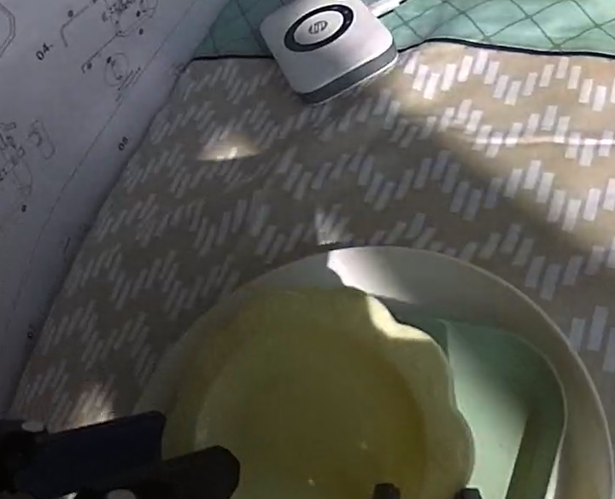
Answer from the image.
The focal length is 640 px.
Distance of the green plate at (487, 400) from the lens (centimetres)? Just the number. 20.8
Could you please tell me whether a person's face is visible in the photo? No, there isn't one.
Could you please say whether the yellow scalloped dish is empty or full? The yellow scalloped dish looks empty.
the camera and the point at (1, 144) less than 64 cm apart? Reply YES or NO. YES.
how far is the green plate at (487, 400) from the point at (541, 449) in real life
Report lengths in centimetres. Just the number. 2.8
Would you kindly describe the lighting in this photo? The scene is mostly in shadow, with a few bright patches of light.
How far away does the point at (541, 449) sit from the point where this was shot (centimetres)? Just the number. 18.7
